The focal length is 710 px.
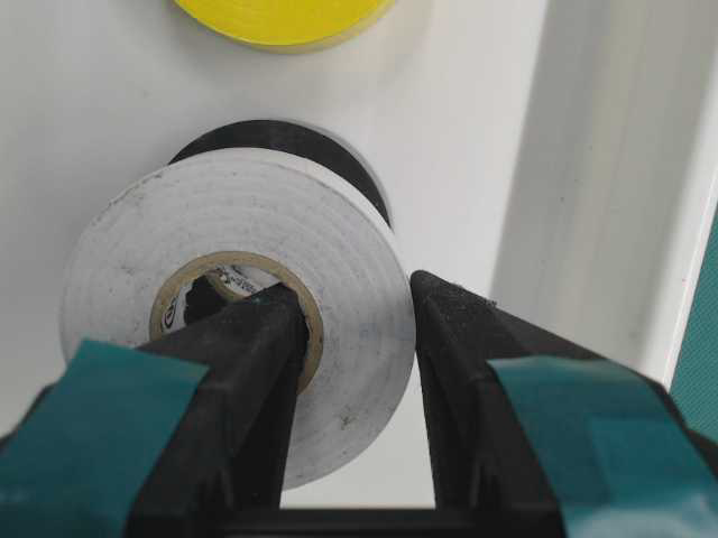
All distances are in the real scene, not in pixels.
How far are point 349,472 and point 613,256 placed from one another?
10.5 centimetres

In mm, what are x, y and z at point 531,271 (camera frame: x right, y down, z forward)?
(54, 2, 210)

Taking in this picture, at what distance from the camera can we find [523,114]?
201mm

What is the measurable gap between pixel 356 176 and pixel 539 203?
5.7cm

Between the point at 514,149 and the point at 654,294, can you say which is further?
the point at 514,149

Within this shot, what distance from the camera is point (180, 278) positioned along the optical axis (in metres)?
0.124

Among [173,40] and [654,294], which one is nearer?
[654,294]

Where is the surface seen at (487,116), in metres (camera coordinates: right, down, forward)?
(0.039, -0.042, 0.202)

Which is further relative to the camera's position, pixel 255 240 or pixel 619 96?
pixel 619 96

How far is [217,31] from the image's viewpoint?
0.185 metres

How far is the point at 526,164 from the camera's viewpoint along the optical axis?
8.02 inches

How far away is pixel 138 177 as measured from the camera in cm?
21.2

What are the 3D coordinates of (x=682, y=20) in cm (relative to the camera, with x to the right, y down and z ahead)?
(8.0, -5.8, 16.8)

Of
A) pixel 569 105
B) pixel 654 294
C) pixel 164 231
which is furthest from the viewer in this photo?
pixel 569 105

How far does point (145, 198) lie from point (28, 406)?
0.135 feet

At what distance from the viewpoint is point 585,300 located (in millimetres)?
195

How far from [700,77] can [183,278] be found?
4.87 inches

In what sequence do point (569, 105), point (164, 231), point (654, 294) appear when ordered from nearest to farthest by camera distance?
point (164, 231)
point (654, 294)
point (569, 105)

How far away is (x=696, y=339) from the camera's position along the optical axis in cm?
21.1

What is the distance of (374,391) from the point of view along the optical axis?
0.133 meters

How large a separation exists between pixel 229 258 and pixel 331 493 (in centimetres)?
12.9

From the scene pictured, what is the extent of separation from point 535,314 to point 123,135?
0.436 feet

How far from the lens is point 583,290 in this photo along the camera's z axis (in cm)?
19.6
